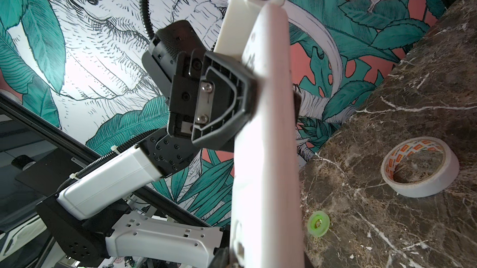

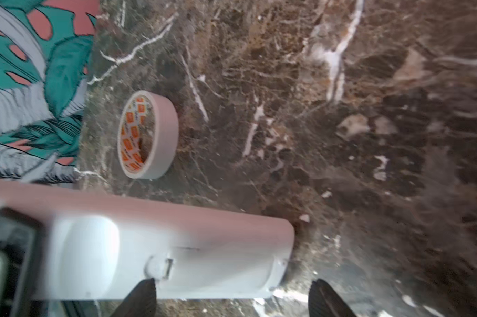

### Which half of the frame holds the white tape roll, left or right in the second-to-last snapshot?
right

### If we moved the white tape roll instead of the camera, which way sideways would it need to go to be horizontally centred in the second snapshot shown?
right

